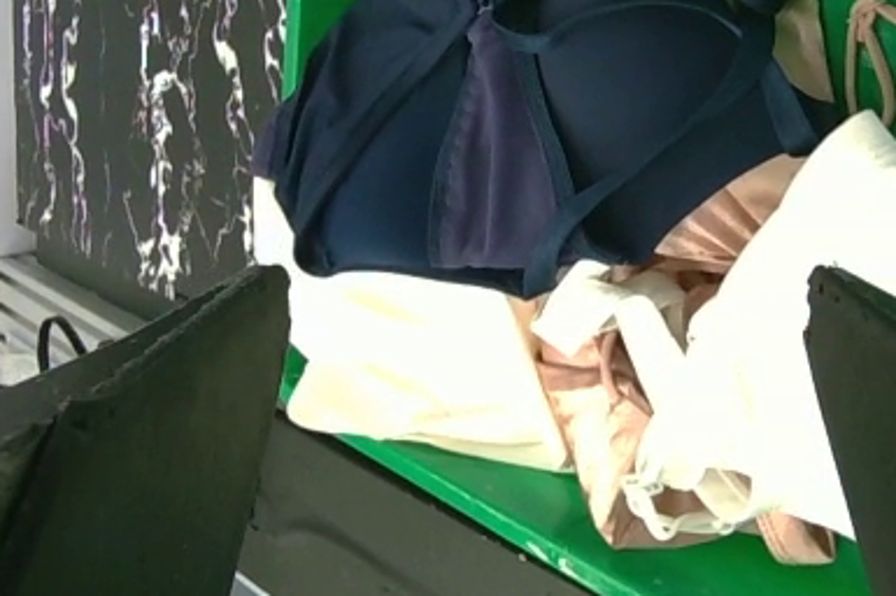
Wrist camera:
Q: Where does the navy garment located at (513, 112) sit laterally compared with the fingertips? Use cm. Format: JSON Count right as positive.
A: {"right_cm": -1.1}
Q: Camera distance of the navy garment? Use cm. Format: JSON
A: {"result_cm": 32.8}
